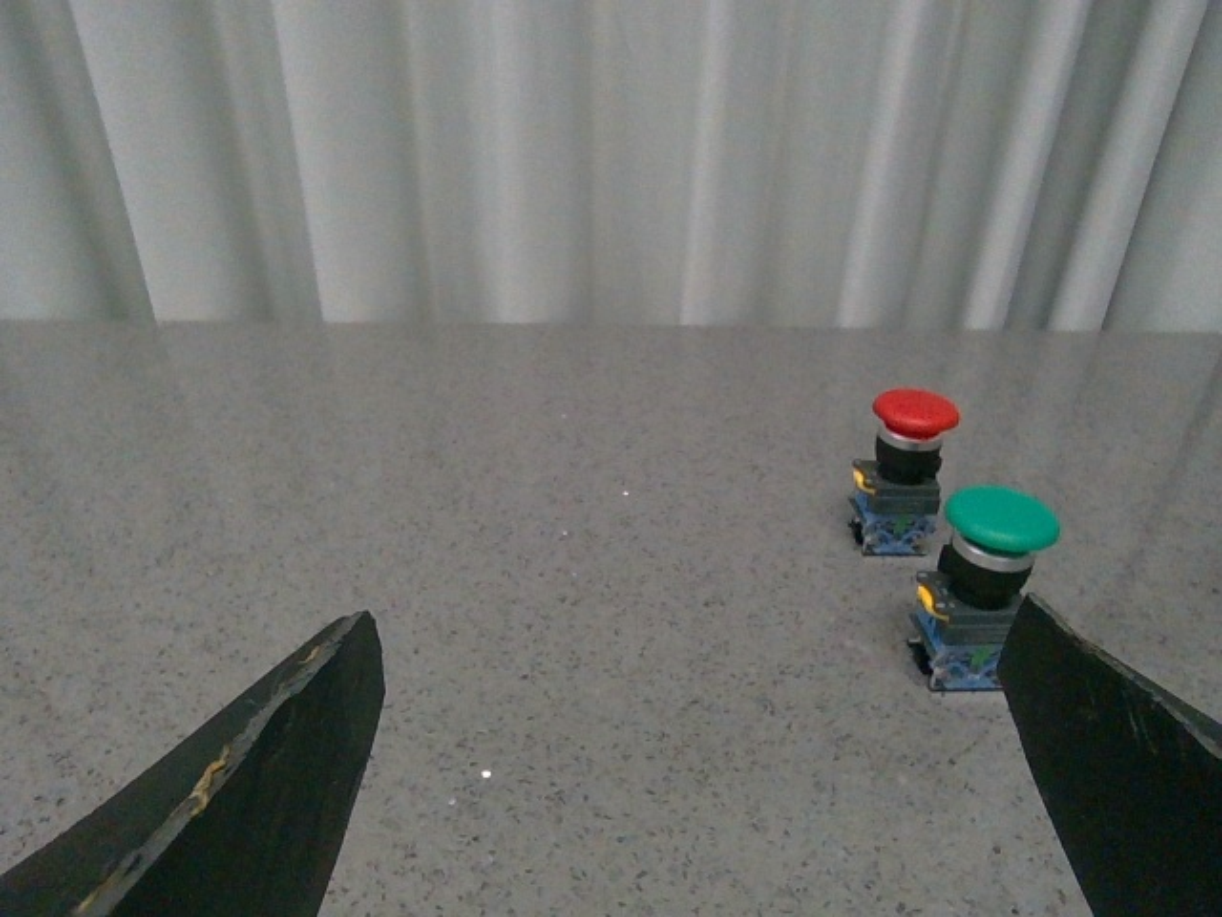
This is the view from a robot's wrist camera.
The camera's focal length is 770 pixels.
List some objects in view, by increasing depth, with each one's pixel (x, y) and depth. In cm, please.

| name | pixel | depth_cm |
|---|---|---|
| green push button | [993, 518] | 27.1 |
| red push button | [907, 413] | 34.4 |

